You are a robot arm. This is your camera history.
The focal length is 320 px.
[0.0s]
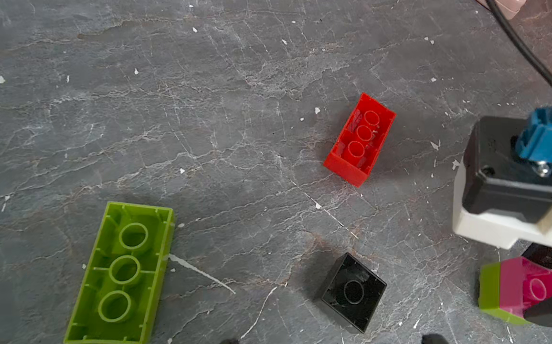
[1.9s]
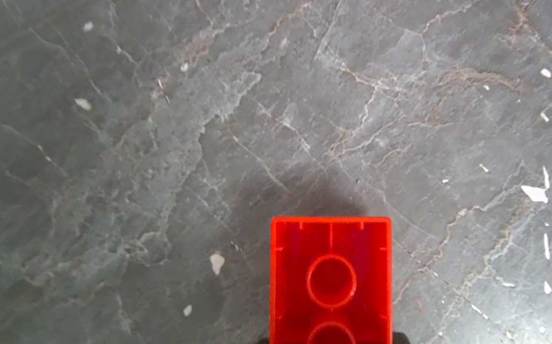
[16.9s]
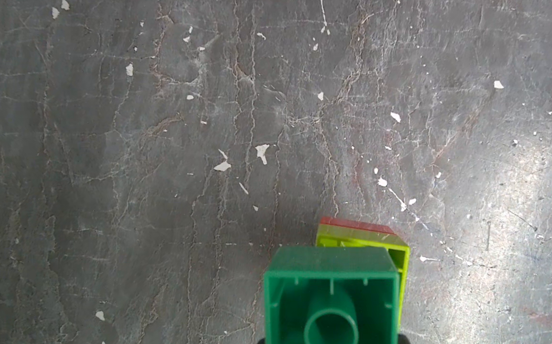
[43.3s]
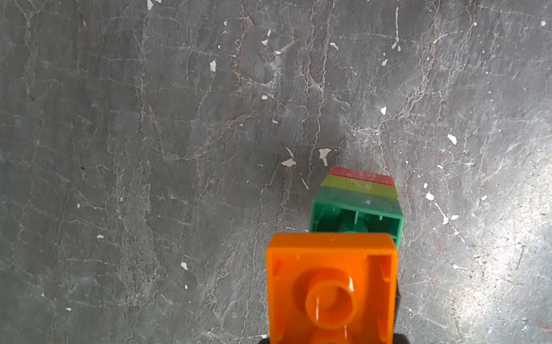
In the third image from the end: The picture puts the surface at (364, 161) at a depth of 107 mm.
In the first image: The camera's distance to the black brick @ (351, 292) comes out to 188 mm.
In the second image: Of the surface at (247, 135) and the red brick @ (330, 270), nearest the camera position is the red brick @ (330, 270).
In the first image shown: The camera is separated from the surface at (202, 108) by 246 mm.
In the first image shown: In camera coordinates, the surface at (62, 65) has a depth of 243 mm.
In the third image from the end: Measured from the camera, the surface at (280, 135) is 112 mm away.
